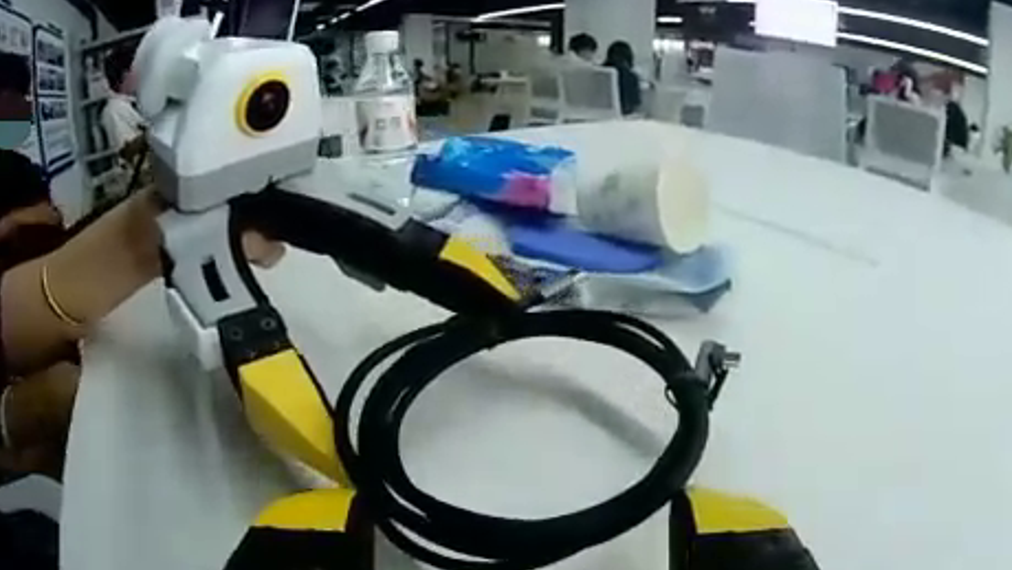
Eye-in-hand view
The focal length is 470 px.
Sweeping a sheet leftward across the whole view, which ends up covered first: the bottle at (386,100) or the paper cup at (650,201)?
The paper cup
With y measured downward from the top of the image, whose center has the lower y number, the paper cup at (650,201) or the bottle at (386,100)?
The bottle
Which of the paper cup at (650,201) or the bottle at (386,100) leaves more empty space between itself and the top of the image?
The paper cup
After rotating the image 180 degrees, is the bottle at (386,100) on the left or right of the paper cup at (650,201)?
Right
